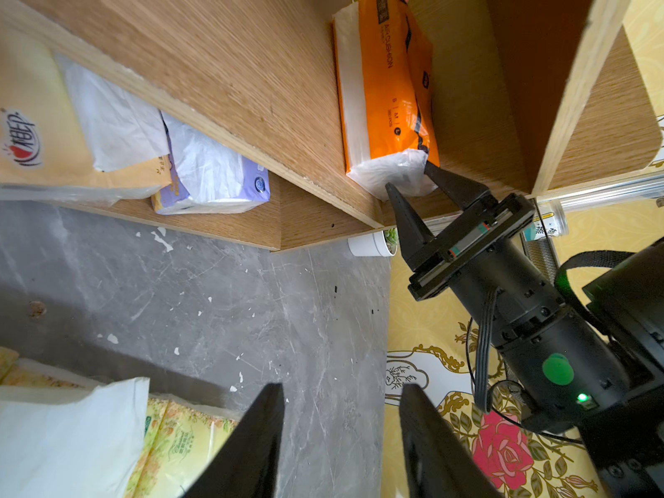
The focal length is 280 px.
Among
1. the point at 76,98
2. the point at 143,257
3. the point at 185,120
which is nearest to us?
the point at 185,120

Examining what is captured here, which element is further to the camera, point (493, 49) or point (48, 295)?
point (493, 49)

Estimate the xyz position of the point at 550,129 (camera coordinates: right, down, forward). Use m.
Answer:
(0.123, -0.063, 0.152)

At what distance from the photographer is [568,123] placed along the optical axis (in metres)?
0.14

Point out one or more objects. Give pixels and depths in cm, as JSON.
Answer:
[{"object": "lavender pack", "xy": [213, 181], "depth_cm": 21.8}, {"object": "orange-and-white tissue pack", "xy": [385, 94], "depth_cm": 22.6}, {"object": "tan pack", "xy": [23, 142], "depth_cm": 14.9}]

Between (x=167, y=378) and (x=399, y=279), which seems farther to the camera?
(x=399, y=279)

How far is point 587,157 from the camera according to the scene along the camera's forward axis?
0.736 feet

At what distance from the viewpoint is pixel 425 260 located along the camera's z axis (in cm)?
21.1

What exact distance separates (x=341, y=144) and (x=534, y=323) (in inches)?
7.70

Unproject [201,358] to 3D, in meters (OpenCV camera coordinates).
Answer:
(-0.132, 0.103, 0.286)

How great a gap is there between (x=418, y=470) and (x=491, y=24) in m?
0.37

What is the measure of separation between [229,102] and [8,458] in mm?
193

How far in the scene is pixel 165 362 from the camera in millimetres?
257

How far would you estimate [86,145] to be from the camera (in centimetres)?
17.0

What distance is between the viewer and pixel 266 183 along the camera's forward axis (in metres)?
0.30

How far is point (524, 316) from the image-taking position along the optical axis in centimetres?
18.2

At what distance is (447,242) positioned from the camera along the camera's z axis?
0.671 ft

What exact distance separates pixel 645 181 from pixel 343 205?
866 millimetres
